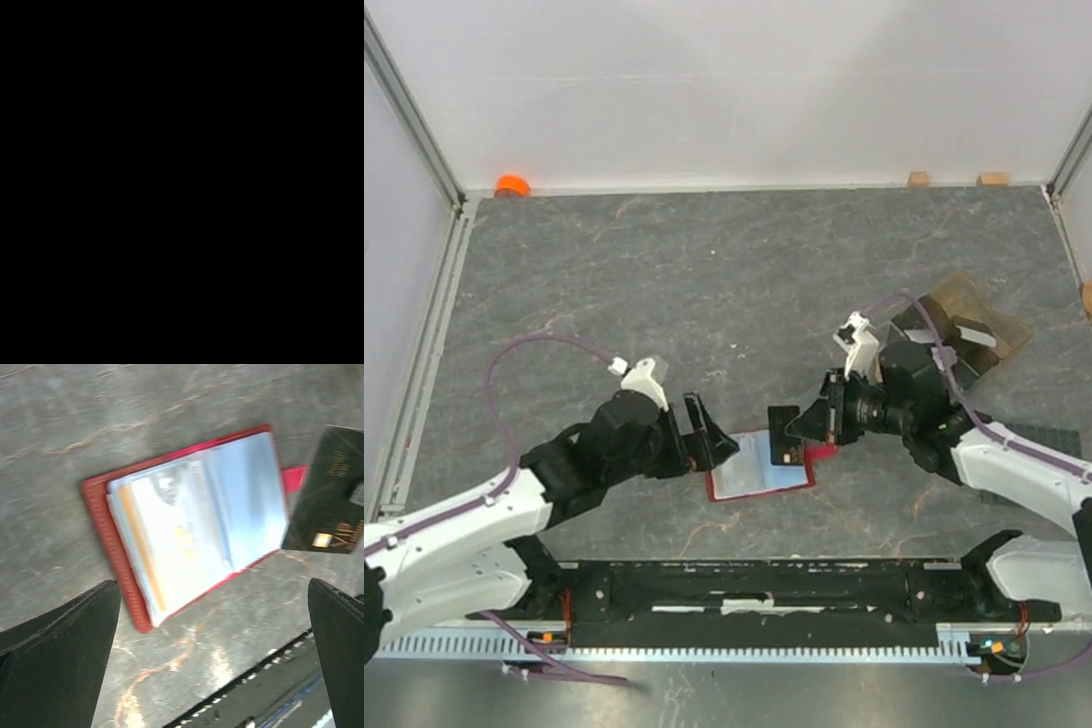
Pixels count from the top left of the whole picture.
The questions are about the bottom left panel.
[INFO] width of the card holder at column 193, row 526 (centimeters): 9.8
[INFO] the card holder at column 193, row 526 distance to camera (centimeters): 22.3
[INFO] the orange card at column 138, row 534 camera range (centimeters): 19.7
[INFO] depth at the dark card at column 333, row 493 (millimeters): 195
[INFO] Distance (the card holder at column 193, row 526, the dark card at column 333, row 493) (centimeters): 9.2
